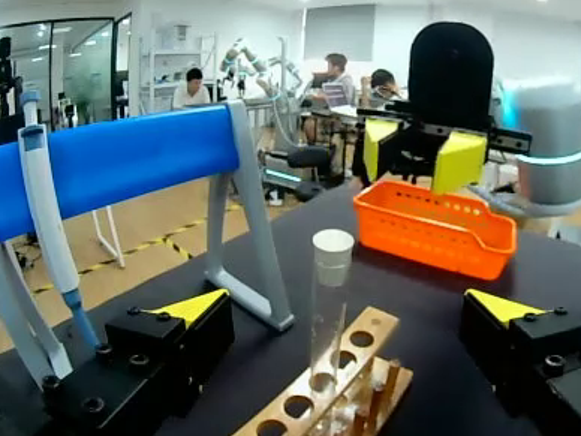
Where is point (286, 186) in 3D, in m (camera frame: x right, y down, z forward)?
(-0.034, -0.280, 2.851)

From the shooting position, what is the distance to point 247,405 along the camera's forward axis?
291 mm

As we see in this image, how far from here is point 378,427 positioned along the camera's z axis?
0.805 ft

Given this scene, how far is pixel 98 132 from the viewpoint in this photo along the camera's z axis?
0.748 ft

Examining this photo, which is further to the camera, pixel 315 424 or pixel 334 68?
pixel 334 68

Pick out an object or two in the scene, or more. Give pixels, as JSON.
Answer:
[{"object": "tube", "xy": [330, 306]}]

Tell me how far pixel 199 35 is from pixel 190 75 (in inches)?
59.84

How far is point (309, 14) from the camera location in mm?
5437

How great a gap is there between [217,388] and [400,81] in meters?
5.602

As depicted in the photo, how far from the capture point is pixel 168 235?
2.178 metres

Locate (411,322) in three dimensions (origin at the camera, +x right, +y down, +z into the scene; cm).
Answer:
(15.6, 14.6, 39.1)

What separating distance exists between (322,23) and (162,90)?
3411 millimetres

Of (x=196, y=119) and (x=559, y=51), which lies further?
(x=559, y=51)

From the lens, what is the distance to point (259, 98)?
3.346 metres

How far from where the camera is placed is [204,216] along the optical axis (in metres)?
2.483

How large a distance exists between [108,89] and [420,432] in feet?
20.516

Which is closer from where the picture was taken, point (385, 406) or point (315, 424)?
point (315, 424)

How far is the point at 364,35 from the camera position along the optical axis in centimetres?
497.2
